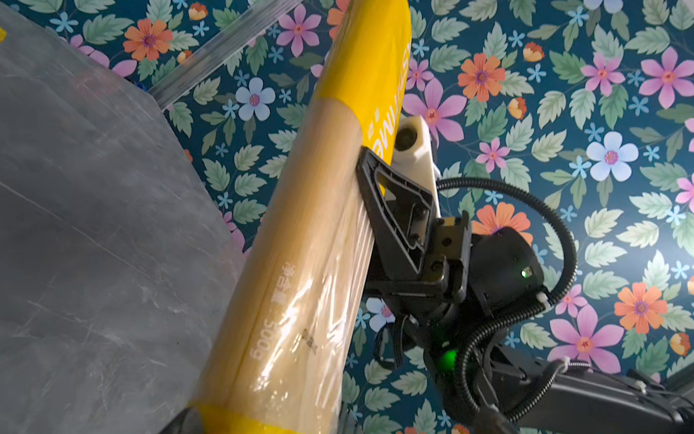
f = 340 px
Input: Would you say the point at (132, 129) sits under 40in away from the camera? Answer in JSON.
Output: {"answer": true}
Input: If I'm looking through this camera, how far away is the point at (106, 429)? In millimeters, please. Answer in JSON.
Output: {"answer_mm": 238}
